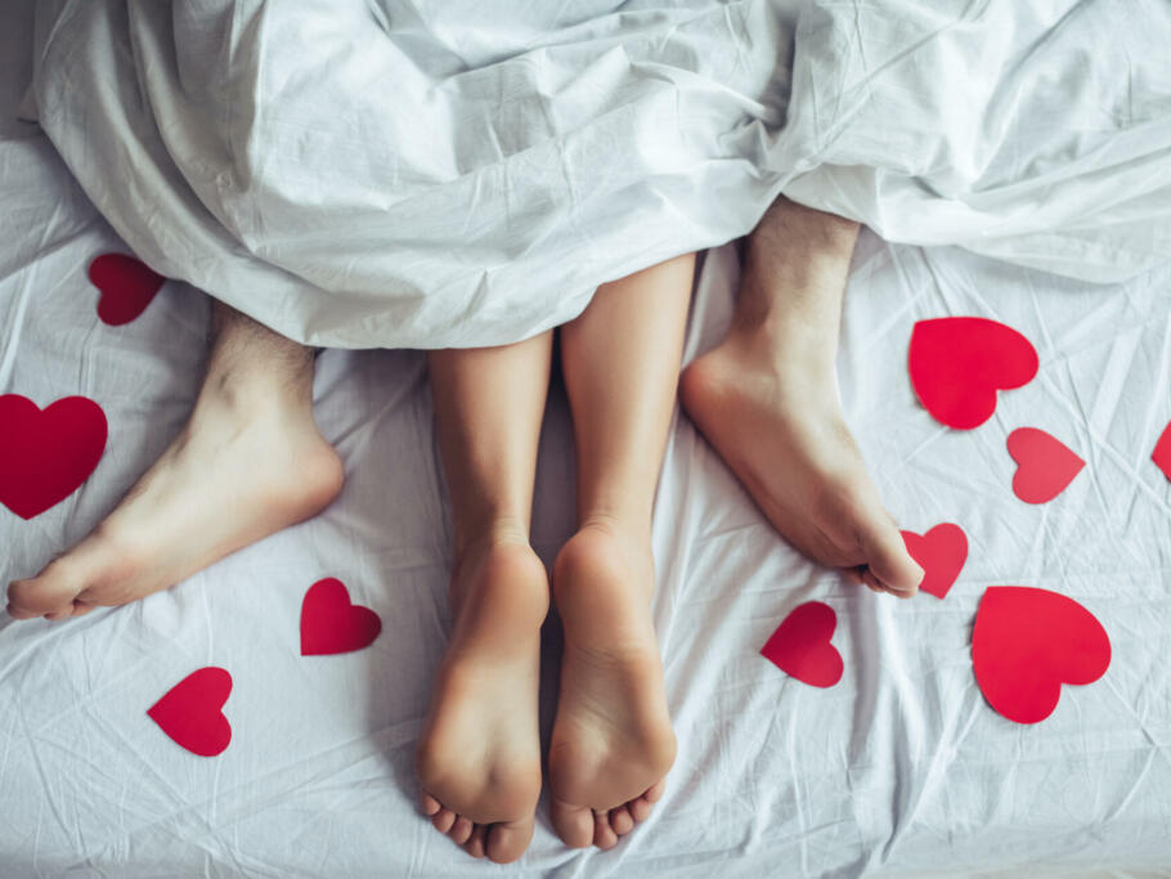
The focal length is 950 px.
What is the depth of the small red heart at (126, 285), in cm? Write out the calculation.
Endpoints: (88, 279), (164, 279)
True size ~ 7.7 cm
Size in the image = 164 - 88 = 76 px
Distance from the camera = focal length * true size / size in the image = 950 * 7.7 / 76 = 96.2 cm
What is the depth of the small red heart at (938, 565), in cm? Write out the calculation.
Endpoints: (940, 523), (940, 599)
True size ~ 6.8 cm
Size in the image = 599 - 523 = 76 px
Distance from the camera = focal length * true size / size in the image = 950 * 6.8 / 76 = 85.0 cm
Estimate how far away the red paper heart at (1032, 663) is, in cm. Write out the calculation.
Endpoints: (970, 652), (1111, 652)
True size ~ 12.0 cm
Size in the image = 1111 - 970 = 141 px
Distance from the camera = focal length * true size / size in the image = 950 * 12.0 / 141 = 80.9 cm
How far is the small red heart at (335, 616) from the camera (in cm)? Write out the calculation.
Endpoints: (299, 622), (381, 622)
True size ~ 7.1 cm
Size in the image = 381 - 299 = 82 px
Distance from the camera = focal length * true size / size in the image = 950 * 7.1 / 82 = 82.3 cm
